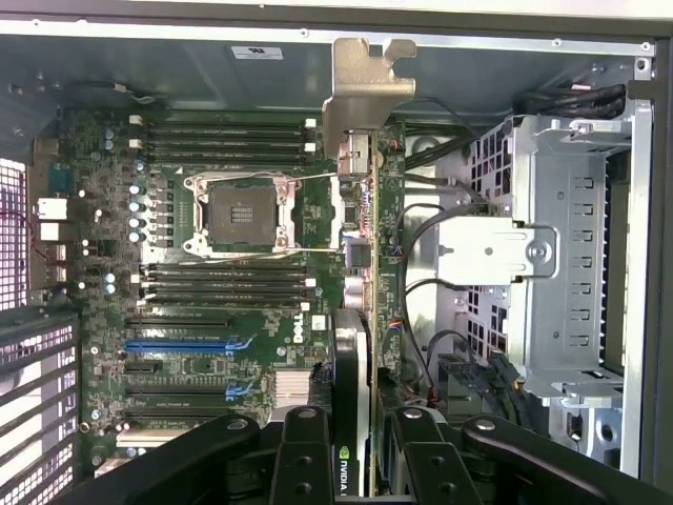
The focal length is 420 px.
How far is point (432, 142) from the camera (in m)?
0.390
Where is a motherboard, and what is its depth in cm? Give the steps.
Pixel: (221, 246)
Edges: (69, 291), (396, 291)
Size in the image = 396 - 69 = 327 px
True size ~ 29.2 cm
Distance from the camera = focal length * true size / size in the image = 420 * 29.2 / 327 = 37.5 cm
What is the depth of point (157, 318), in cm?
36.8
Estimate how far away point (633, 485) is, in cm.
7.6
